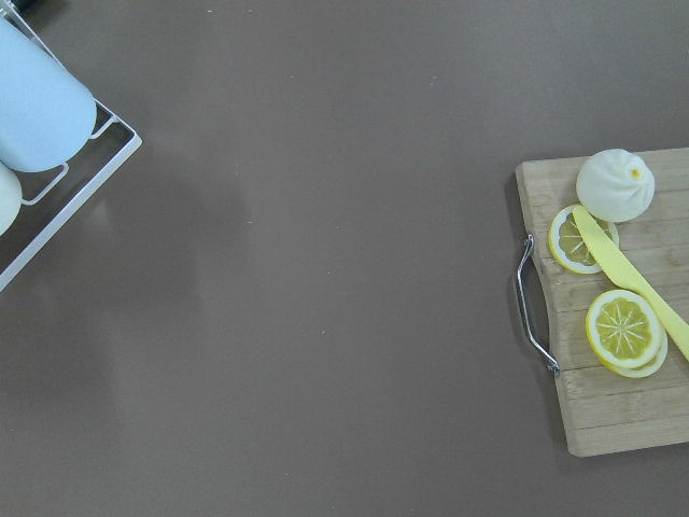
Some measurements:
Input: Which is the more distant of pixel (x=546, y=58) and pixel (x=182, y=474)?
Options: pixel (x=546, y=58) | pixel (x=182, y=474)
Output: pixel (x=546, y=58)
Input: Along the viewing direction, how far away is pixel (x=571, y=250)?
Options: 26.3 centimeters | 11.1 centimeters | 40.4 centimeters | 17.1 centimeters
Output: 40.4 centimeters
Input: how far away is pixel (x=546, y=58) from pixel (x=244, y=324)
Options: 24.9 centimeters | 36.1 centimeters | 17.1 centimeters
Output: 36.1 centimeters
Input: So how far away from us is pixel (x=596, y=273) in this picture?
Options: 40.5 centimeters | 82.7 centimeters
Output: 40.5 centimeters
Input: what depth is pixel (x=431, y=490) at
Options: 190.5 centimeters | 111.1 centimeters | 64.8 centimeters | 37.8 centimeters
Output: 37.8 centimeters
